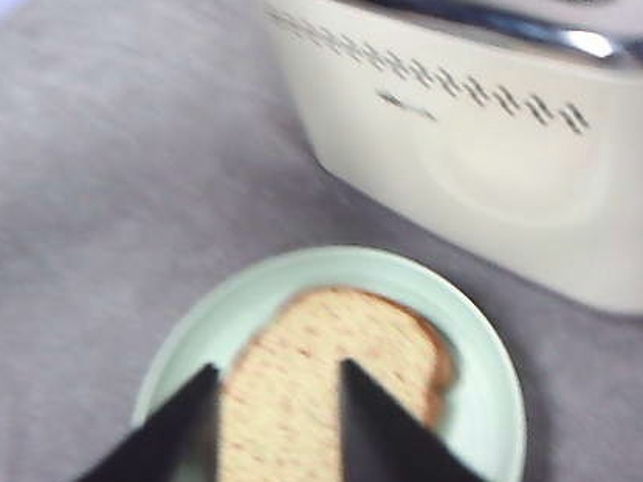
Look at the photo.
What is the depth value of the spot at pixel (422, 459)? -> About 0.088 m
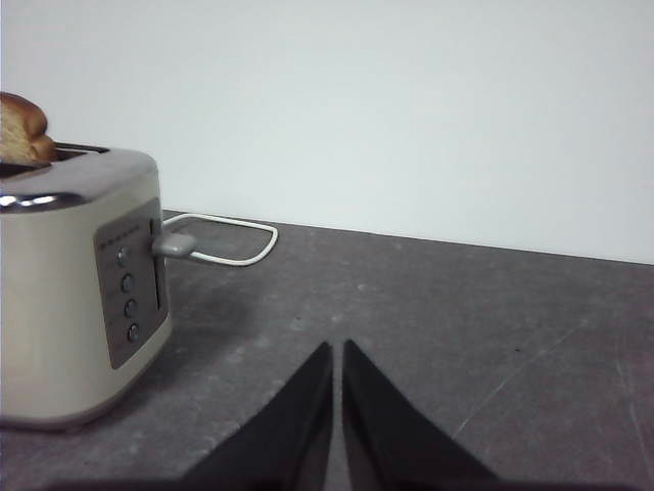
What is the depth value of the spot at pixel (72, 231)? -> About 0.282 m
